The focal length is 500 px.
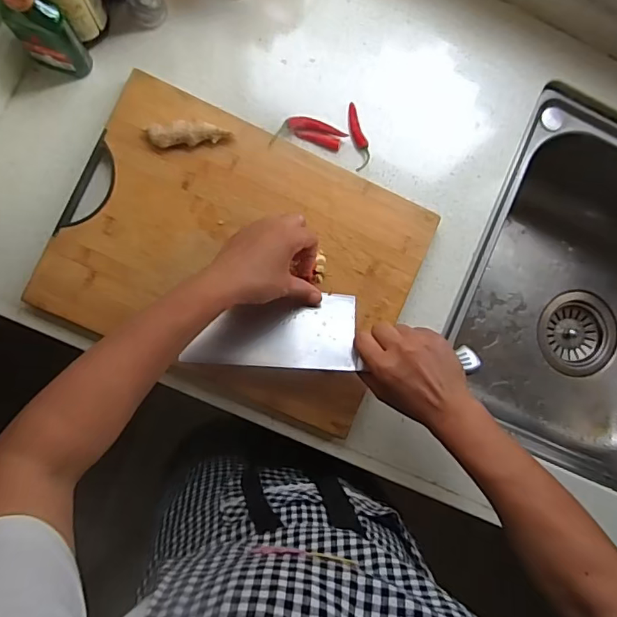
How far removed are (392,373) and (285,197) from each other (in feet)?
0.755

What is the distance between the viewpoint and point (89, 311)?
532mm

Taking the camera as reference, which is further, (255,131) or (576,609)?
(255,131)

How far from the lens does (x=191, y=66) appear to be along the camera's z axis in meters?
0.571

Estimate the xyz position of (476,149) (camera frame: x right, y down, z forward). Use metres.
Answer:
(0.202, -0.191, 0.603)

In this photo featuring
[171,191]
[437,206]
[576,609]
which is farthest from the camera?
[437,206]

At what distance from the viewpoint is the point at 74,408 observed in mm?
369

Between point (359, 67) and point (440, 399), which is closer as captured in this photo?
point (440, 399)

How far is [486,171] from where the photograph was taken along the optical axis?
0.602m

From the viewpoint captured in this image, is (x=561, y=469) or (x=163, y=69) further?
(x=561, y=469)

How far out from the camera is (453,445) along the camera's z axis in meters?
0.454

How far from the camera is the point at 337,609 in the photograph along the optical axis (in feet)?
0.944

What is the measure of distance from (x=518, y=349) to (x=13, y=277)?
0.720m

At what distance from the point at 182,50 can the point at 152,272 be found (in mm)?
257

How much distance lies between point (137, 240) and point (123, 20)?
24.6 cm

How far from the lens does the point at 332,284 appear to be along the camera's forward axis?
556mm

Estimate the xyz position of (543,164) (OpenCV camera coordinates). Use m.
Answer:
(0.466, -0.285, 0.995)

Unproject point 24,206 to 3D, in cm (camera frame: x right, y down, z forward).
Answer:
(-30.6, -11.0, 54.2)

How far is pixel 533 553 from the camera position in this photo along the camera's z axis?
414 mm

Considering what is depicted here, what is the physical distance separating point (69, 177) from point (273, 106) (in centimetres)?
24.0

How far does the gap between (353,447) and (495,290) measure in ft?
1.298

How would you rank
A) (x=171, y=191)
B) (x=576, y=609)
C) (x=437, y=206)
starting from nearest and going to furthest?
(x=576, y=609), (x=171, y=191), (x=437, y=206)

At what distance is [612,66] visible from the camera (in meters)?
0.636
